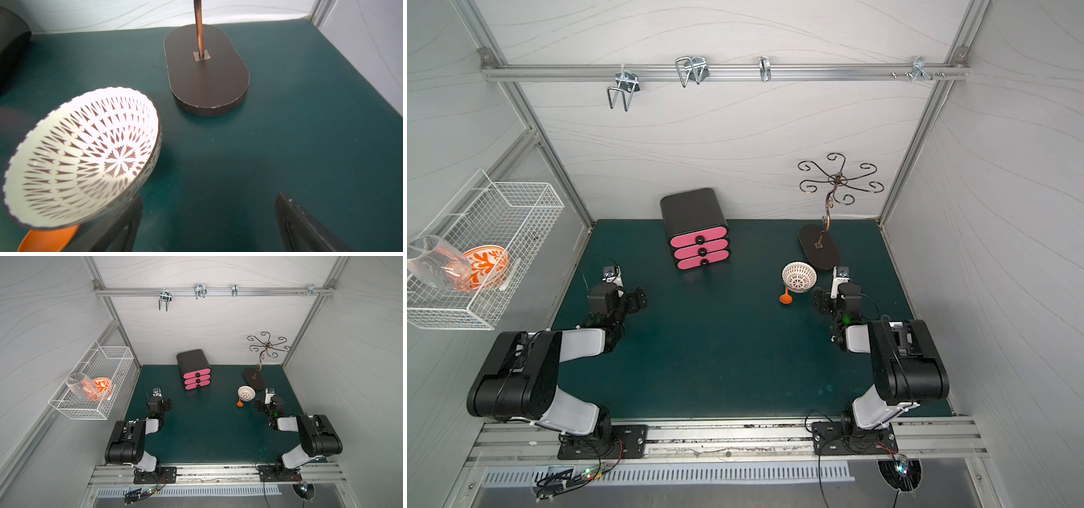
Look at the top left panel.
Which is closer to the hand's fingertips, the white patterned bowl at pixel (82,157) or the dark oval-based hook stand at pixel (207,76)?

the white patterned bowl

